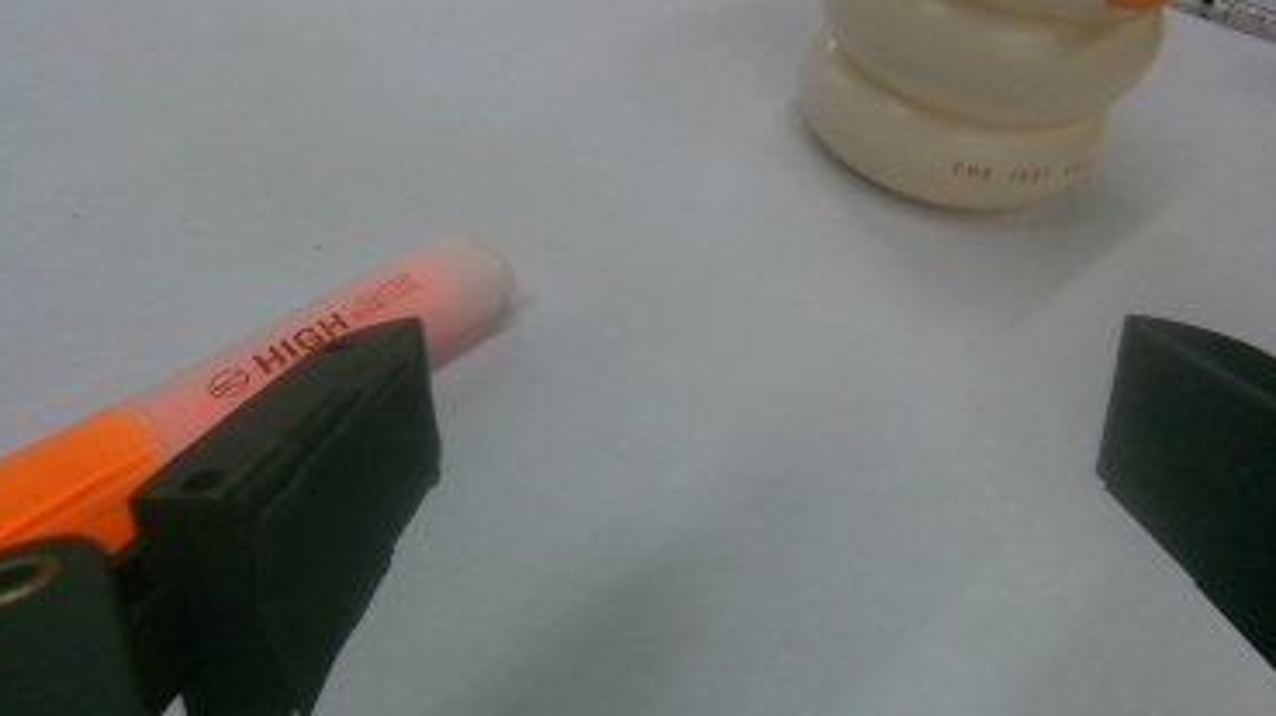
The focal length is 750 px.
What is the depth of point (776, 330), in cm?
19.4
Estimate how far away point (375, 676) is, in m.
0.128
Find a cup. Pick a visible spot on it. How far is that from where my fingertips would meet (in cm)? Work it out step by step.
Where the fingertips would meet: pixel (763, 344), depth ~ 11.2 cm
Cup: pixel (980, 63), depth ~ 19.7 cm
Forward = object depth - fingertip depth = 19.7 - 11.2 = 8.5 cm
Right of the fingertips ~ 6.5 cm
Down from the fingertips ~ -6.9 cm
Straight-line distance = sqrt(forward**2 + right**2 + down**2) = sqrt(8.5**2 + 6.5**2 + (-6.9)**2) = 12.7 cm
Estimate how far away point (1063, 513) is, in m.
0.167
